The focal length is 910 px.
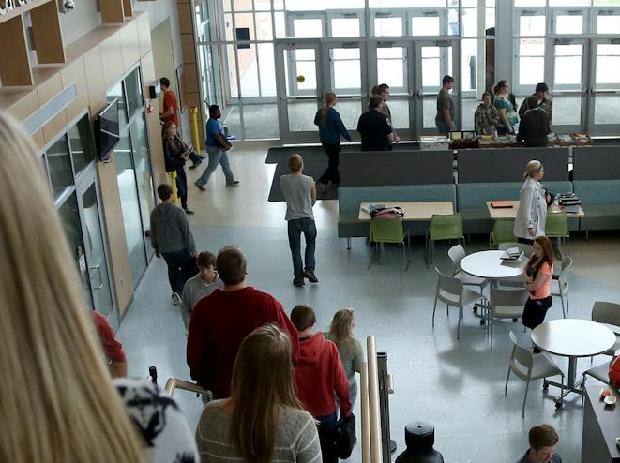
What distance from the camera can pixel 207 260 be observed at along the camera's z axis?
27.4 feet

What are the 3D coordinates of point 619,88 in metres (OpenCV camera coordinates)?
(6.67, -3.10, 19.41)

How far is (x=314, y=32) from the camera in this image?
19.7 m

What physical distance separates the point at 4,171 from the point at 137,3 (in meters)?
15.8

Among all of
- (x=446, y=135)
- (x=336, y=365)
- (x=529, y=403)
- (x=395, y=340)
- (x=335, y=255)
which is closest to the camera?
(x=336, y=365)

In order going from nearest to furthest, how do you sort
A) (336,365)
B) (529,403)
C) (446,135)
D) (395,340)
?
(336,365)
(529,403)
(395,340)
(446,135)

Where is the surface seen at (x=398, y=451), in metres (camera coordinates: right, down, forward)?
(0.79, 1.98, 8.04)

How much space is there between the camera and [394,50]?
64.2 feet

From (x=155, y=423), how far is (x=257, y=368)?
2.14m

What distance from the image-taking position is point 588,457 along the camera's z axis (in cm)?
747

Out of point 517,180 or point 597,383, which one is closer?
point 597,383

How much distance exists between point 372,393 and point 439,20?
52.4 feet

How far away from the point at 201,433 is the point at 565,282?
8397 mm

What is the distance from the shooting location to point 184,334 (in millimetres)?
11178

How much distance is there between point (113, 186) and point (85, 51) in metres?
1.68

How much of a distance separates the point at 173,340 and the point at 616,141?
1185cm

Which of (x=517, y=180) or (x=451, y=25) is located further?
(x=451, y=25)

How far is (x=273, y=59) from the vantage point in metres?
20.1

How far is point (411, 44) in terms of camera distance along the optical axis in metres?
19.4

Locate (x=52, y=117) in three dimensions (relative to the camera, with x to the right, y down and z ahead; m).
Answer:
(-2.52, -1.11, 9.55)

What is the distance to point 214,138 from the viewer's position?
16.7 metres

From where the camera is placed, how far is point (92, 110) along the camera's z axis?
36.5ft
